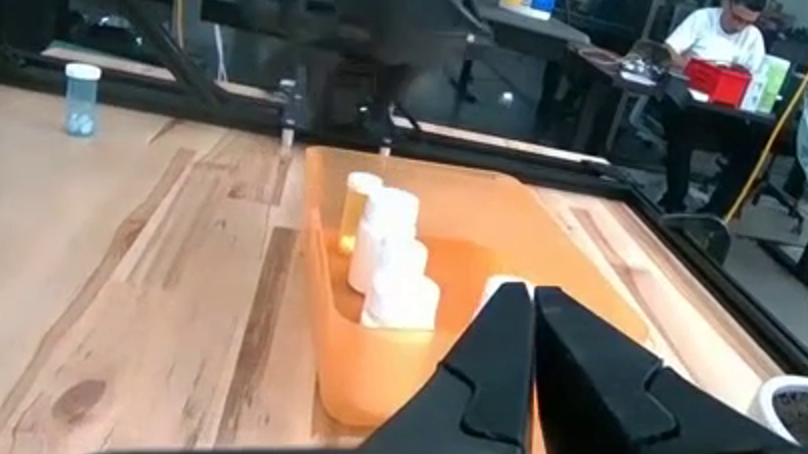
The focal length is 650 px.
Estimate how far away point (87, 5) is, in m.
0.683
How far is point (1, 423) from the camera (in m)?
0.283
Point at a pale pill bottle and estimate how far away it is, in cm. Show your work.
Pixel: (81, 73)
Edge pixels: (83, 65), (83, 137)
Size in the image = 137 − 65 = 72 px
Actual size ≈ 6.5 cm
Distance from the camera = focal length × actual size ÷ size in the image = 650 × 6.5 ÷ 72 = 58.7 cm
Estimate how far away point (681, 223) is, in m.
0.746
